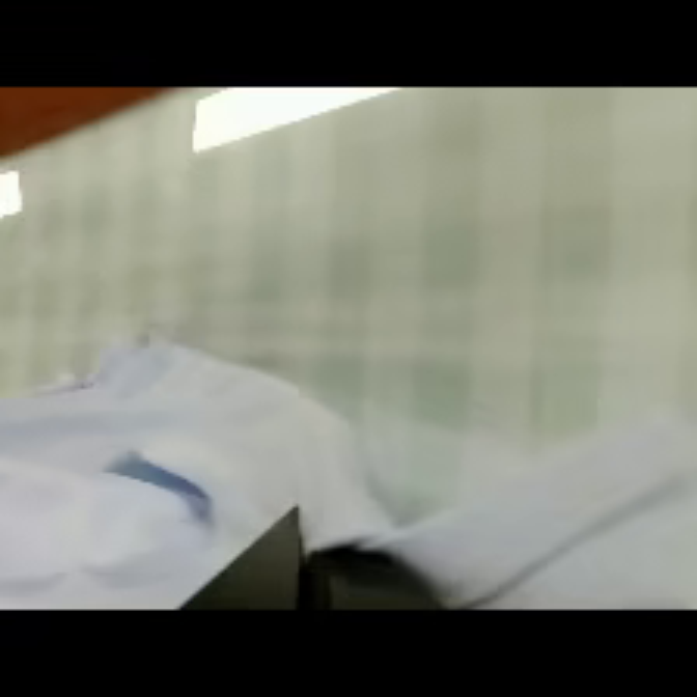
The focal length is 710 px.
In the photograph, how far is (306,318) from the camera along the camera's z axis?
51.2 centimetres

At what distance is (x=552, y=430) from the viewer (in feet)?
1.301

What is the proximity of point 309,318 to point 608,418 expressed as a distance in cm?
21.5

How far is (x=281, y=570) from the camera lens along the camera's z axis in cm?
15.0

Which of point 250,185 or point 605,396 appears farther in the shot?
point 250,185

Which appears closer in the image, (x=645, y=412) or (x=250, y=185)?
(x=645, y=412)

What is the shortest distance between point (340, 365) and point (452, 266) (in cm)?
10.2

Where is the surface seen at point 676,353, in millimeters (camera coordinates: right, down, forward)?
(190, -17, 364)

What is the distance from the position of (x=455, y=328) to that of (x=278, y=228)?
0.559 ft

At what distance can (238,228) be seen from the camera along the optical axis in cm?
56.2

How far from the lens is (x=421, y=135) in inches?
17.97

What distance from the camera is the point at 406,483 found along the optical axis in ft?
1.460

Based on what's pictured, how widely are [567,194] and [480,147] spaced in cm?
6.4

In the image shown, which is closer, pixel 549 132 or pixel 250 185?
pixel 549 132

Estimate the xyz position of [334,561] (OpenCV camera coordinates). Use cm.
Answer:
(0.7, 3.8, 15.7)

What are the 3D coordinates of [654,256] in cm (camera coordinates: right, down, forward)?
(18.1, -6.7, 36.8)

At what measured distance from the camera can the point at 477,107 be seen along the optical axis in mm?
430

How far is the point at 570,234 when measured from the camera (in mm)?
395

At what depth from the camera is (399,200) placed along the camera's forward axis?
46.9 cm

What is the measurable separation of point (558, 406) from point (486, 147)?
160mm

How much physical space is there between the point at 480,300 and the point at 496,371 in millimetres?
44
